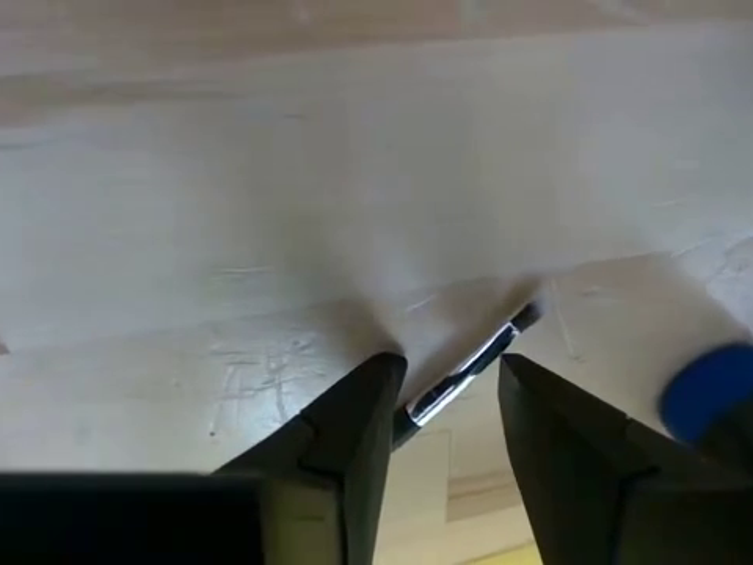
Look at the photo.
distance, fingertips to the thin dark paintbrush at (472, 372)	0.5 centimetres
